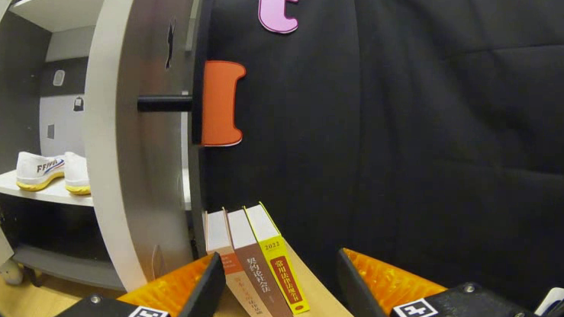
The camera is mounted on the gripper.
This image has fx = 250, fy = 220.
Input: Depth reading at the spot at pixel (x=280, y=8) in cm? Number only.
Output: 77
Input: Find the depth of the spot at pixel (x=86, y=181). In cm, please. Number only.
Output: 30
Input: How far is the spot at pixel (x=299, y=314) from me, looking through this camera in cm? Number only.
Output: 49
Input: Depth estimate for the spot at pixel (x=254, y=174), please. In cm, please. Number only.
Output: 87
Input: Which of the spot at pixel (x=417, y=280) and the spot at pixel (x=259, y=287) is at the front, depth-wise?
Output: spot at pixel (x=417, y=280)
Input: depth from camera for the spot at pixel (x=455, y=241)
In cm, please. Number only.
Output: 64
